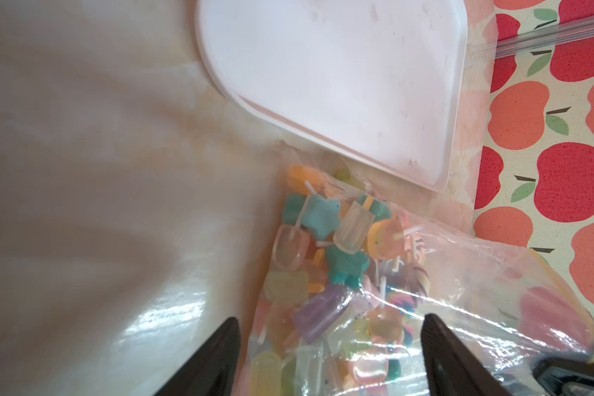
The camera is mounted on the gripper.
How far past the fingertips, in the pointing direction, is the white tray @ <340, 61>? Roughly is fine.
About 5 inches
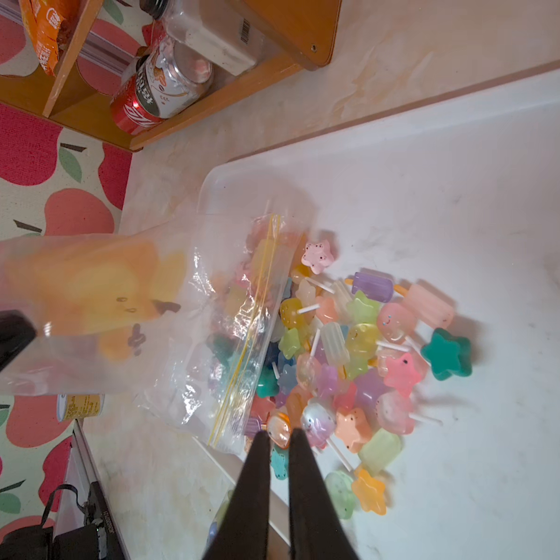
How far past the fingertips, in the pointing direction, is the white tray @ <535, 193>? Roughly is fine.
About 3 inches
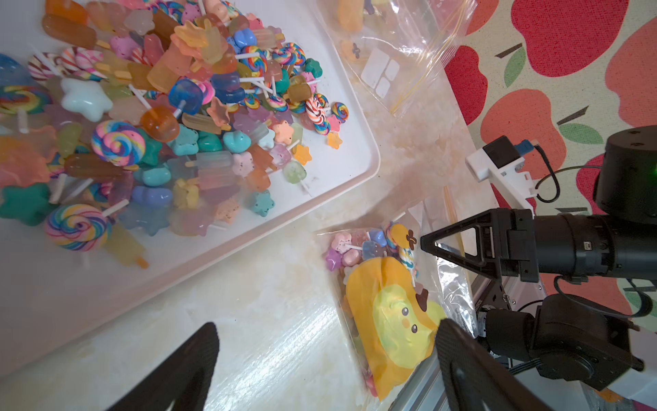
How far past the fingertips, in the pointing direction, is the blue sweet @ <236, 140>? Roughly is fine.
About 5 inches
